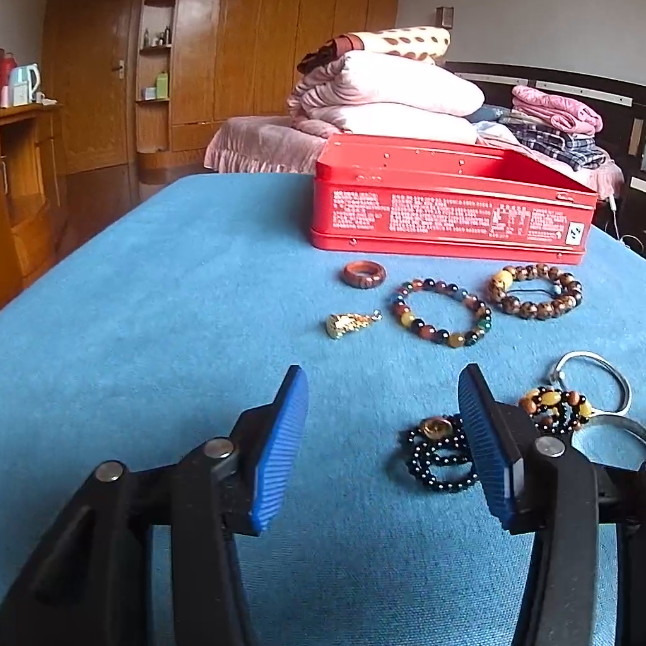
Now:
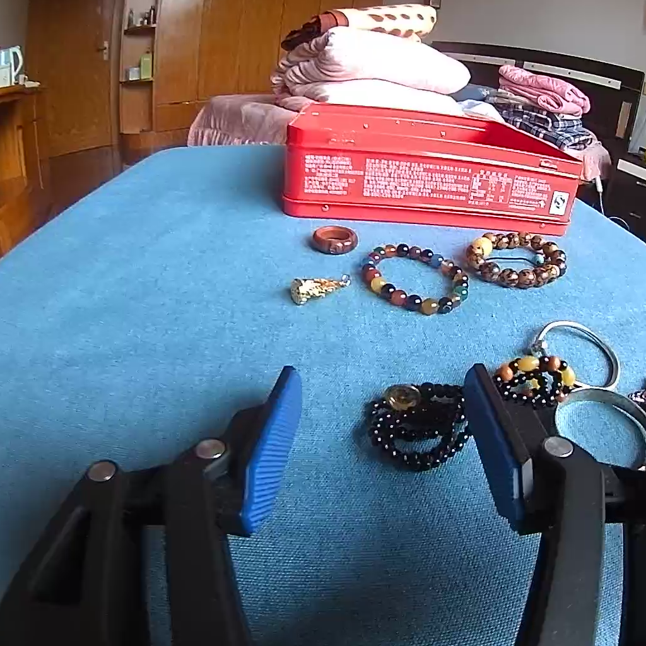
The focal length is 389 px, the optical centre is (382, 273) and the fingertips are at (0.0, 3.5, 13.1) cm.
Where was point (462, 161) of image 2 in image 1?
[482, 196]
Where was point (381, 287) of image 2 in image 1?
[411, 321]
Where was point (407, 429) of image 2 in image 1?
[440, 456]
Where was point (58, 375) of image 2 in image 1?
[105, 405]
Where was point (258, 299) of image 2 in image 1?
[295, 333]
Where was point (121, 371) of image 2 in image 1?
[168, 403]
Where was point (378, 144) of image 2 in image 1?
[403, 180]
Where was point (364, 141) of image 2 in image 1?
[390, 178]
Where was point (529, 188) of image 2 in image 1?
[546, 220]
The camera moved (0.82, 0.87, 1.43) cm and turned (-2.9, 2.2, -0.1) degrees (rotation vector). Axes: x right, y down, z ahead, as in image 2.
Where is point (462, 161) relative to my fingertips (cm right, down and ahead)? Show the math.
In image 1: (482, 196)
Lens distortion: too large to triangulate
Depth ≈ 27.5 cm
Right of the camera ≈ 5.9 cm
Down from the camera ≈ -8.3 cm
Offset = (right, down, depth) - fingertips = (5.9, -8.3, 27.5) - (0.0, 3.5, 13.1) = (5.9, -11.8, 14.4) cm
Between the fingers? no
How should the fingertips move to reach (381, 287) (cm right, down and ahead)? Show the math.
In image 1: (411, 321)
Lens distortion: small
With the camera's turn undone = (411, 321) rotated by (2.9, -2.2, 0.1) degrees = (396, 301)
Shift in x = 396 - 381 = 15 px
Pixels from centre = 396 - 382 = 14 px
Depth = (focal length * move right - pixels from centre * move ahead) / shift = (389 * 0.82 - 14 * 1.43) / 15 = (318.98 - 20.02) / 15 = 298.96 / 15 = 19.9 cm
Right of the camera = (x - centre x) * depth / focal length = (381 - 382) * 19.9 / 389 = -0.1 cm
Down from the camera = (y - centre y) * depth / focal length = (287 - 273) * 19.9 / 389 = 0.7 cm
Offset = (right, down, depth) - fingertips = (-0.1, 0.7, 19.9) - (0.0, 3.5, 13.1) = (-0.1, -2.8, 6.8) cm
Between the fingers? no
